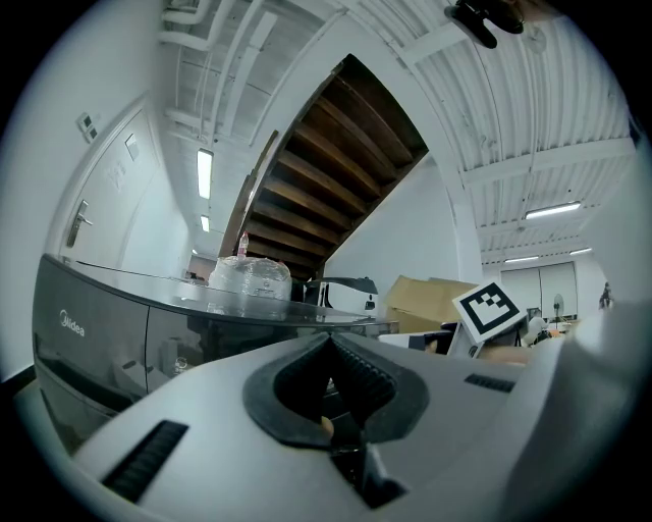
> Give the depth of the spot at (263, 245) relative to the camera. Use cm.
I'd say 183.2cm.
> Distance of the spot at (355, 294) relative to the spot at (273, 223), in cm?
~118.3cm
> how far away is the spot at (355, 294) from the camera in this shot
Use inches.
It's 48.1in away.
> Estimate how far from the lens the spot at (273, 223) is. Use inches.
About 66.4in from the camera.
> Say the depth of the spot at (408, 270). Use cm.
It's roughly 137.7cm from the lens.
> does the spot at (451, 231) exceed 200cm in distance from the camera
No.
